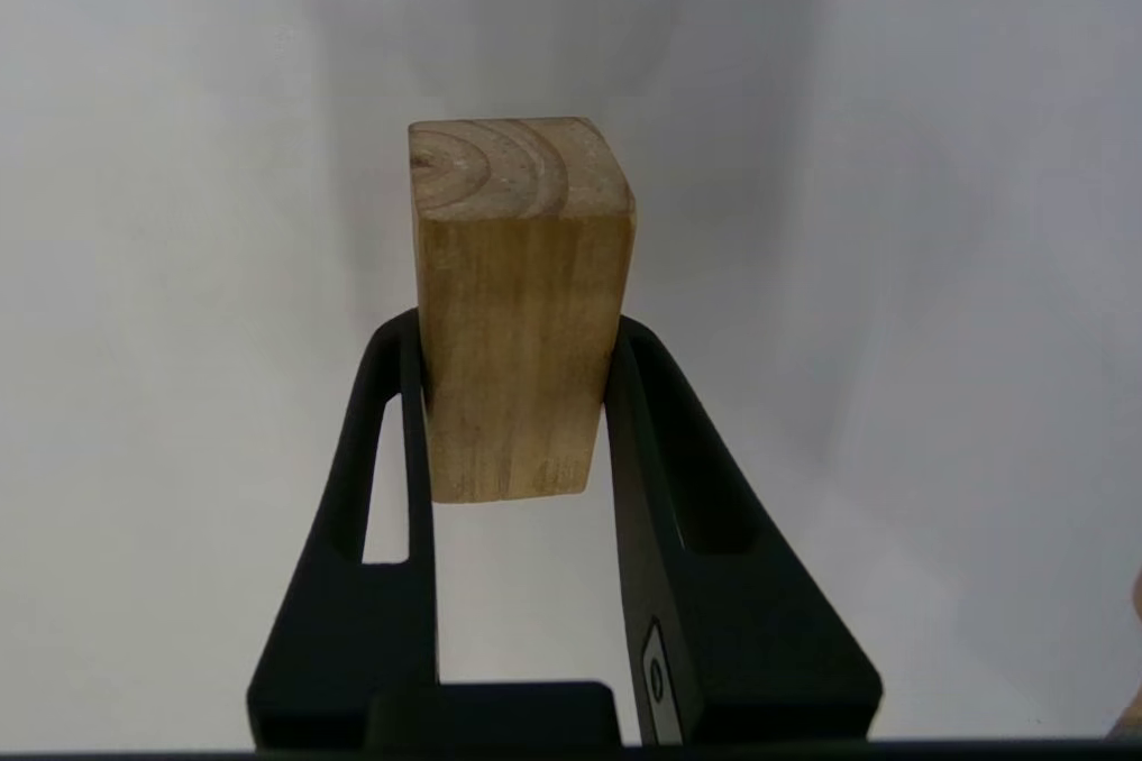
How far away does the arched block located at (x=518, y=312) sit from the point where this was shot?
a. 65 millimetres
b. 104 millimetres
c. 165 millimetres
b
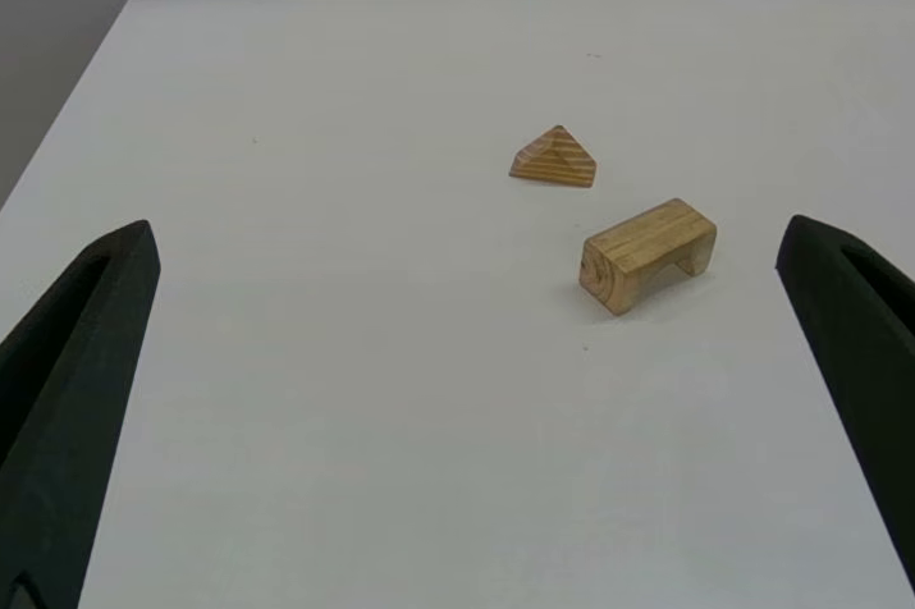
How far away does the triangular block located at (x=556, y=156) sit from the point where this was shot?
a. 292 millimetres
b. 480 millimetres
b
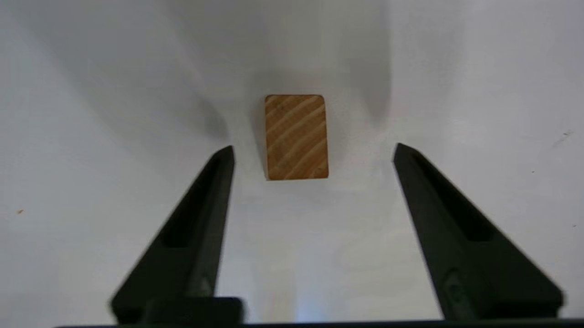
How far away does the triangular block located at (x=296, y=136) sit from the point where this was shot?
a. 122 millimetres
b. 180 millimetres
a
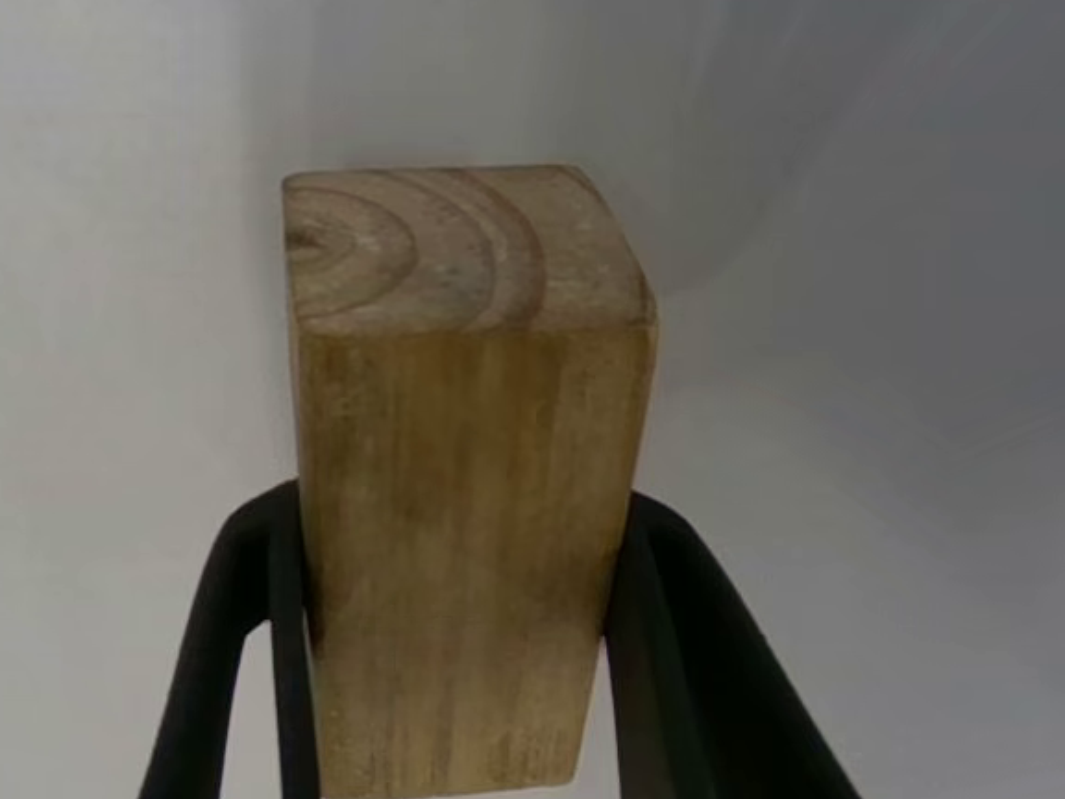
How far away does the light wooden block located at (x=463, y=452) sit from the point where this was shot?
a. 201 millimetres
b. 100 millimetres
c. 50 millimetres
b
